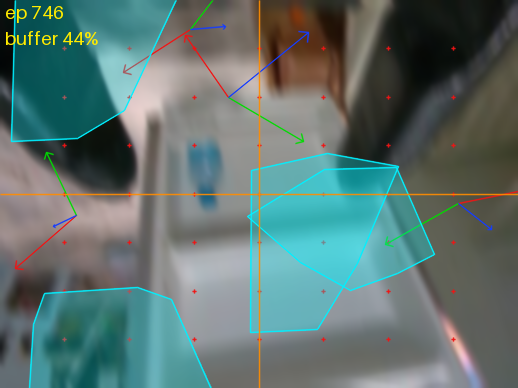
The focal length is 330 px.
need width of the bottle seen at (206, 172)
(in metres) about 0.061 m
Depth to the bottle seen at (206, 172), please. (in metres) about 0.557 m
